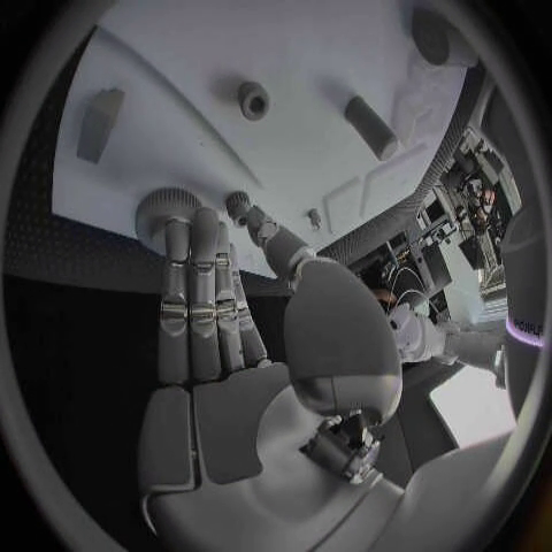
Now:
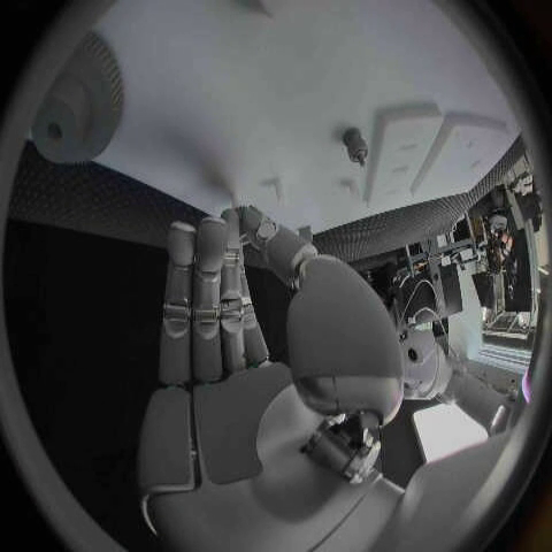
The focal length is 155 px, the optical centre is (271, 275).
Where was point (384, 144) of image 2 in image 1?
[331, 208]
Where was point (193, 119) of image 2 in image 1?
[234, 227]
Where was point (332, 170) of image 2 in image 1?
[305, 228]
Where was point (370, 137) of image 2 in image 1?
[323, 207]
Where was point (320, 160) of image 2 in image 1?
[297, 226]
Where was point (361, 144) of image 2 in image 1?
[317, 216]
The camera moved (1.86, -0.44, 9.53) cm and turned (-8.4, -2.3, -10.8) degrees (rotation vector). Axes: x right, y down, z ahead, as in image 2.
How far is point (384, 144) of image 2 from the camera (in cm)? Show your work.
Same point in image 1: (331, 208)
Lens distortion: too large to triangulate
Estimated depth ≈ 7.8 cm
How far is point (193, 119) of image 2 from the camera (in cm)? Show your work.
Same point in image 1: (234, 227)
Lens distortion: too large to triangulate
Estimated depth ≈ 6.0 cm
